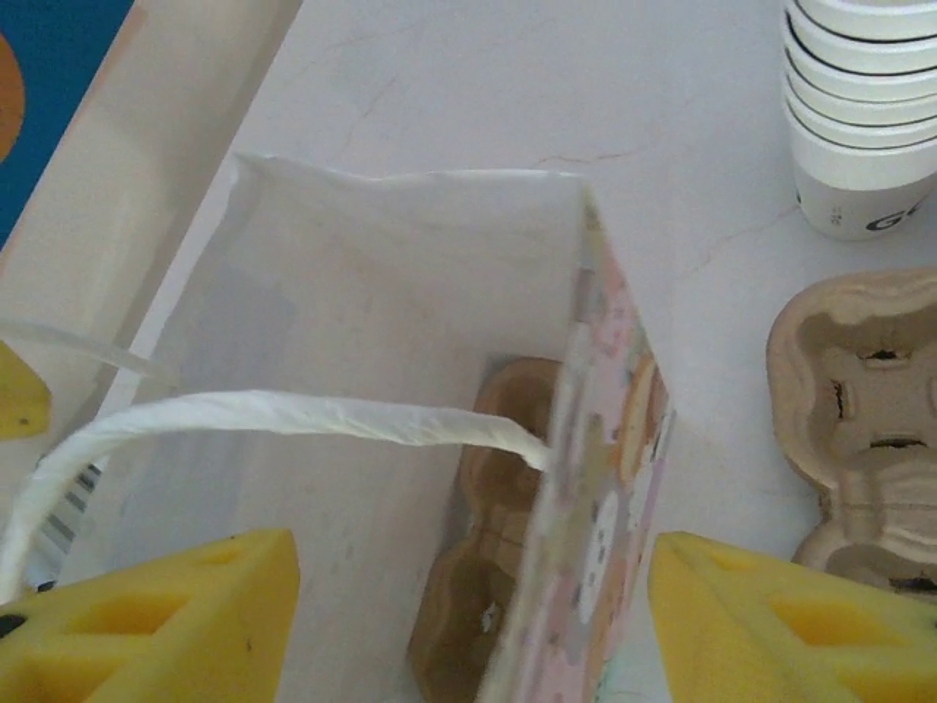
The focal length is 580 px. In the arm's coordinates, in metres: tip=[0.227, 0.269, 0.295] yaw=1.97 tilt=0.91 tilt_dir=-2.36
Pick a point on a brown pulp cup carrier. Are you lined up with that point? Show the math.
Brown pulp cup carrier: at (854, 343)
Where the gripper would land if it went straight down: (678, 564)
Error right in the image ≈ 0.102 m
Error up in the image ≈ 0.105 m
Image right, in the arm's axes = (cos(yaw), sin(yaw)) = (cos(1.97), sin(1.97)) = (-0.389, 0.921)
Image up, in the arm's axes = (-sin(yaw), cos(yaw)) = (-0.921, -0.389)
Move = error right × image right + error up × image up = 0.102 × (-0.389, 0.921) + 0.105 × (-0.921, -0.389) = (-0.136, 0.053) m
Goal = tip + move = (0.227, 0.269) + (-0.136, 0.053) = (0.091, 0.322) m
Length of the move = √((-0.136)² + 0.053²) = 0.146 m
Lined up (within 0.02 m)? 0.146 ≥ 0.02, so no
